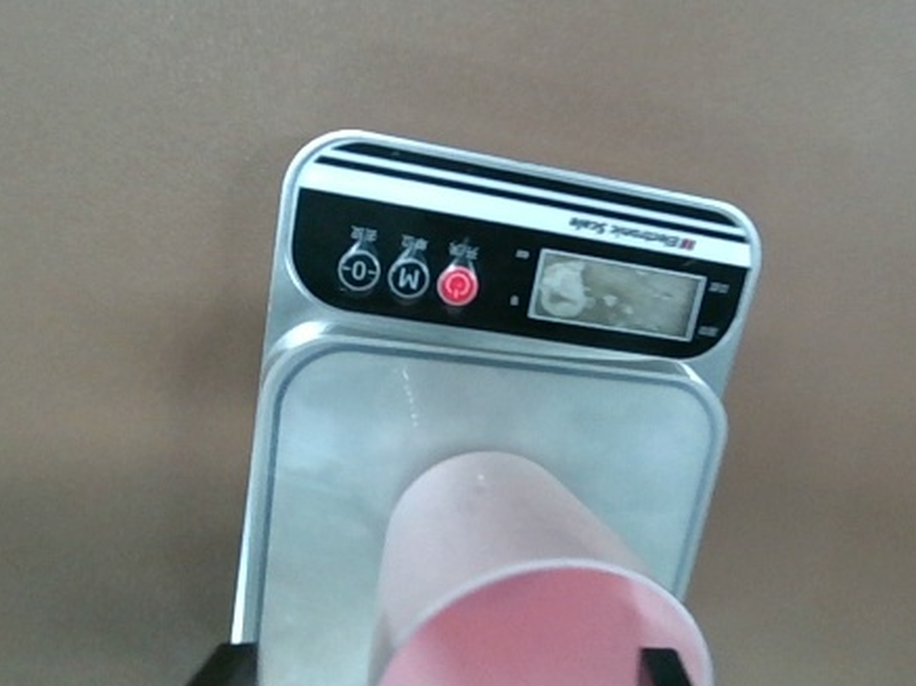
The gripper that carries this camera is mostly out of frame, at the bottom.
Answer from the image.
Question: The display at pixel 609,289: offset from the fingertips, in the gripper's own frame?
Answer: Right 4.4 centimeters, then up 8.0 centimeters, then forward 9.4 centimeters

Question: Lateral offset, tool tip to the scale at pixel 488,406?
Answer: Right 0.7 centimeters

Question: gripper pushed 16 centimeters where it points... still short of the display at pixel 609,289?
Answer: Nope

